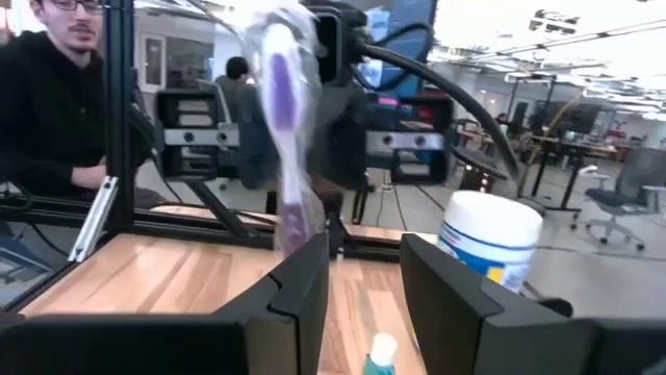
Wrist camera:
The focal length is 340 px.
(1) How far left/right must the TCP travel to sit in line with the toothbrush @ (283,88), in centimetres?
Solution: 2.5 cm left.
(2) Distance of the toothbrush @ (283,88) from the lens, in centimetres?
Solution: 10.1 cm.
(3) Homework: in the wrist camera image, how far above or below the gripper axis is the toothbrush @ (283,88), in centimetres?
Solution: 4.8 cm up.
